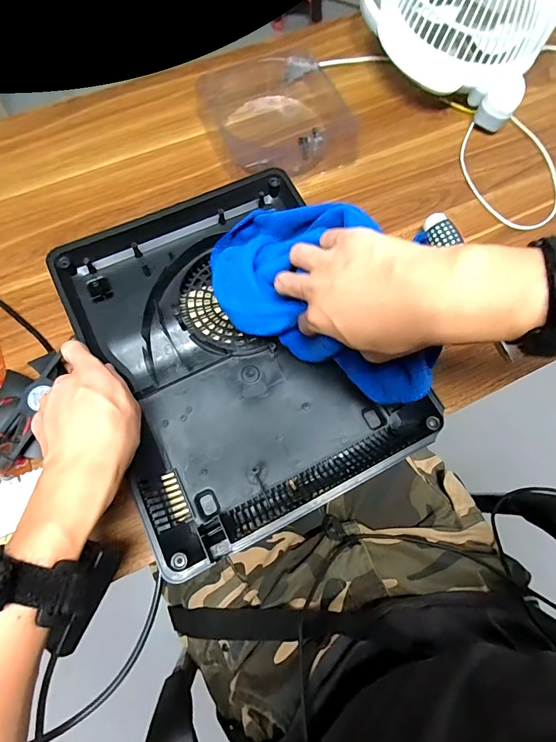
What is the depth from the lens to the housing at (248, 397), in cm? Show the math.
Edges: (194, 197), (313, 511)
Actual size across the view ≈ 33.8 cm
Size in pixels = sqrt((313 - 194)^2 + (511 - 197)^2) = 336 px
Focal length ≈ 400 px
Depth = focal length * actual size / size in pixels = 400 * 33.8 / 336 = 40.2 cm
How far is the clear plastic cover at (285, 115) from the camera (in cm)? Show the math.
Edges: (202, 117), (355, 117)
Actual size across the view ≈ 20.2 cm
Size in pixels = 355 - 202 = 153 px
Depth = focal length * actual size / size in pixels = 400 * 20.2 / 153 = 52.8 cm
